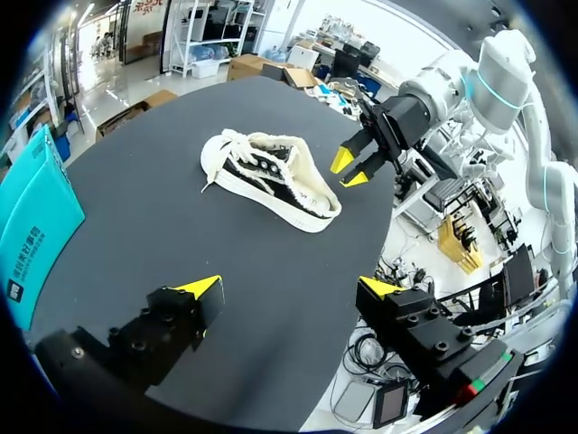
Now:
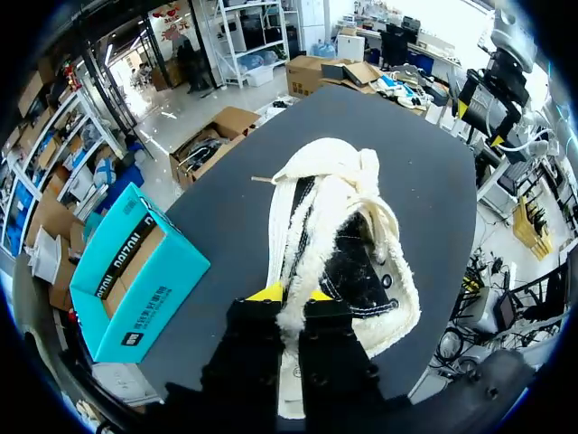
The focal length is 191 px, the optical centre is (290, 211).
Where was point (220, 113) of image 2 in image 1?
[154, 95]
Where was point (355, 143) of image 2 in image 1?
[261, 120]
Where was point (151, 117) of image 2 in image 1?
[95, 93]
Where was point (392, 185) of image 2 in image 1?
hidden
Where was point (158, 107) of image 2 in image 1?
[105, 83]
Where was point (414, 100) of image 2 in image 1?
[345, 110]
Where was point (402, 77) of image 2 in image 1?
[340, 88]
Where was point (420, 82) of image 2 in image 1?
[357, 95]
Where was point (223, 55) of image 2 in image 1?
[179, 41]
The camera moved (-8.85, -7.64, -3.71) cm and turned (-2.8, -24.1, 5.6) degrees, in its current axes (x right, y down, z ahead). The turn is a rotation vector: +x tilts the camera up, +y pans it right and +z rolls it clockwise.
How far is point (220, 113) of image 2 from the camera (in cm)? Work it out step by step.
Match in image 1: (154, 95)
Lens distortion: too large to triangulate
Estimated depth ≈ 144.6 cm
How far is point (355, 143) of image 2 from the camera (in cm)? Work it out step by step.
Match in image 1: (261, 120)
Lens distortion: too large to triangulate
Estimated depth ≈ 48.4 cm
